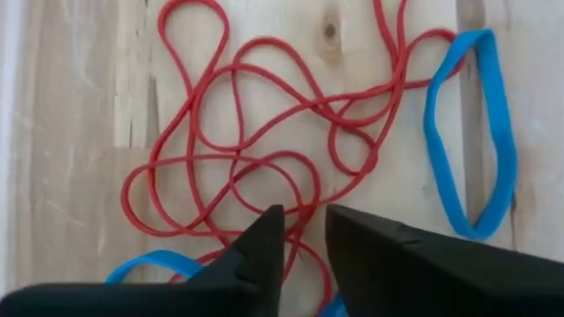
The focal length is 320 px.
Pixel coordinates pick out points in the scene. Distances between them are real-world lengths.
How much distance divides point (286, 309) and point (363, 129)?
2.83 inches

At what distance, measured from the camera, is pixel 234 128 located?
0.119 m

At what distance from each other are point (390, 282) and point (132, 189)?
0.094 metres

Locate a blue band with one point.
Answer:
(472, 131)

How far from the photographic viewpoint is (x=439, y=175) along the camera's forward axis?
0.120m

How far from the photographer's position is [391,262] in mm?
65

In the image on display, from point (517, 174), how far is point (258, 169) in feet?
0.322

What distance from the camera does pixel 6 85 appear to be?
0.118 metres

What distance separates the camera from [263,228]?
8.3cm

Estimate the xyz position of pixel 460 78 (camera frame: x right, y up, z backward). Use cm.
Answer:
(6.9, 3.1, -12.4)

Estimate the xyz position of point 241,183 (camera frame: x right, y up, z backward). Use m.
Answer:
(-0.015, -0.009, -0.118)

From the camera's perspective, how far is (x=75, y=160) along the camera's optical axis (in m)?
0.117

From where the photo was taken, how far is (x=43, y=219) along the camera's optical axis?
114 mm

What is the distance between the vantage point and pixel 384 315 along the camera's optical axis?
2.68 inches

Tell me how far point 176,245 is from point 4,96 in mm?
88
